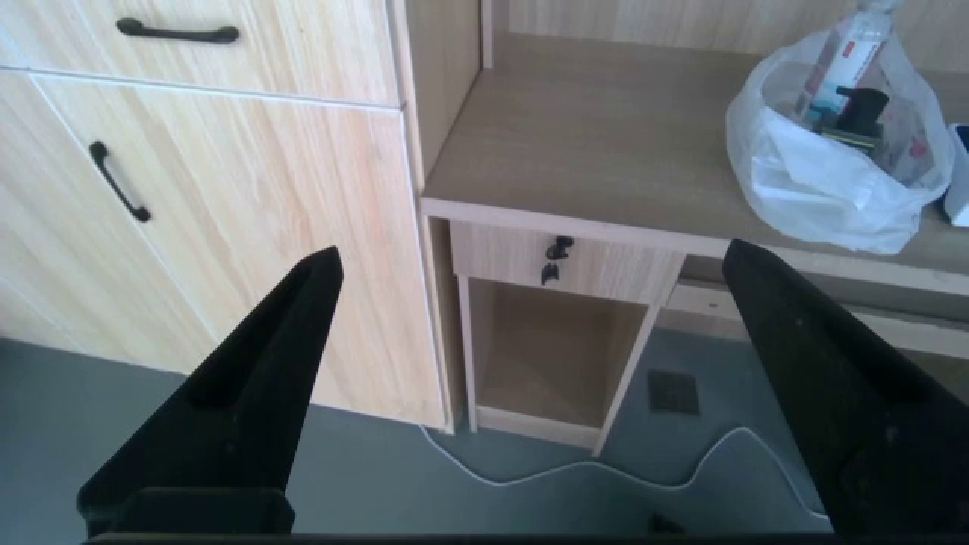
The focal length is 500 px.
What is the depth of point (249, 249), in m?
0.636
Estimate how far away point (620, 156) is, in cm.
57.0
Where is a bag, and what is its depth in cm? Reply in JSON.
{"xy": [819, 189], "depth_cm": 43.6}
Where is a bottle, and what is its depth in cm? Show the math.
Location: (863, 31)
Edges: (824, 45), (867, 69)
Span in the image = √((867 - 824)² + (69 - 45)²) = 49 px
Physical span ≈ 4.8 cm
Distance from the camera = focal length × physical span / span in the image = 500 × 4.8 / 49 = 49.0 cm
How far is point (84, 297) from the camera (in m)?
0.818
